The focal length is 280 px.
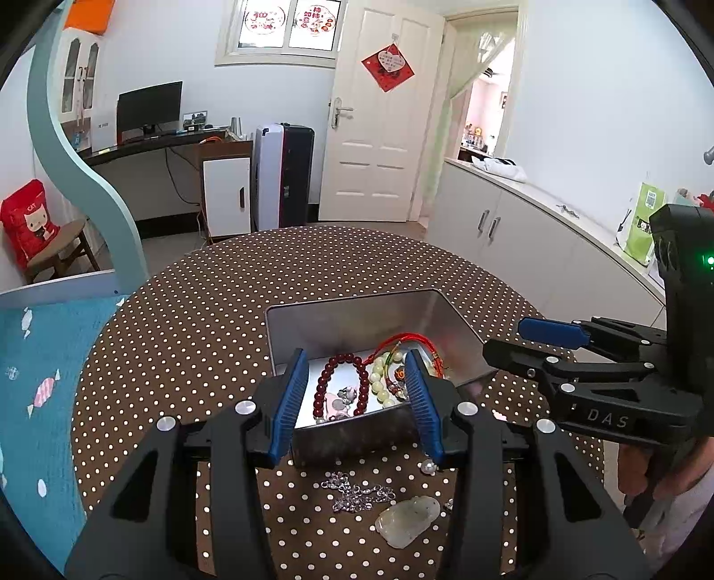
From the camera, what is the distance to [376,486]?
0.15 meters

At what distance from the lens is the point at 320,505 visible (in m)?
0.13

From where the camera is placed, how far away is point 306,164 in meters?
1.54

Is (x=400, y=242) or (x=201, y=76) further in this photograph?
(x=201, y=76)

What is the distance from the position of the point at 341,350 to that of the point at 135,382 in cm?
19.3

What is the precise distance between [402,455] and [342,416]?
53 mm

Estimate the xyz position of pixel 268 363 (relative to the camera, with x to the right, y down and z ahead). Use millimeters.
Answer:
(-77, 65, 222)

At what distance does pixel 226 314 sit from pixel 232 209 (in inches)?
53.43

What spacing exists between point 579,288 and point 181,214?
2467 millimetres

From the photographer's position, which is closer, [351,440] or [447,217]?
[351,440]

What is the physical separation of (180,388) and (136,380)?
4.8 centimetres

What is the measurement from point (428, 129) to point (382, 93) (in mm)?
527

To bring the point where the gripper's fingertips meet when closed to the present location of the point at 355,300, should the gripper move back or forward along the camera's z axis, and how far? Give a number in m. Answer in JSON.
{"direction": "forward", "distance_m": 0.074}

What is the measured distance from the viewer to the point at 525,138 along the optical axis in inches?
46.12

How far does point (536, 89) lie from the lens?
0.98 meters

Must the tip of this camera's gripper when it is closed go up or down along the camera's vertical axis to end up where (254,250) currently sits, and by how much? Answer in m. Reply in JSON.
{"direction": "up", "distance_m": 0.088}

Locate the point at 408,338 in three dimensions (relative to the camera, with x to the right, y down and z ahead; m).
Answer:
(0.045, 0.045, 0.237)

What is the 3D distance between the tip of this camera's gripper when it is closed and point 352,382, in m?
0.10

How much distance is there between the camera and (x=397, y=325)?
0.783ft

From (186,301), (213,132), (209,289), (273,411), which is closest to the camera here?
(273,411)

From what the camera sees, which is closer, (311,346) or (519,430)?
(519,430)

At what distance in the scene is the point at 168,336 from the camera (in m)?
0.22

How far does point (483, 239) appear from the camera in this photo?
3.517 feet

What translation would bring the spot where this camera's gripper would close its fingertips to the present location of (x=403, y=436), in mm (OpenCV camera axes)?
(33, 70, 42)

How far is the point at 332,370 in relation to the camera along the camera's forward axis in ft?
0.73

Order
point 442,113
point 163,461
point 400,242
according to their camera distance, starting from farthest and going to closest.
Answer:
point 442,113 → point 400,242 → point 163,461

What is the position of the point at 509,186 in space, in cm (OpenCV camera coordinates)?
(58.7, -39.0, 89.0)
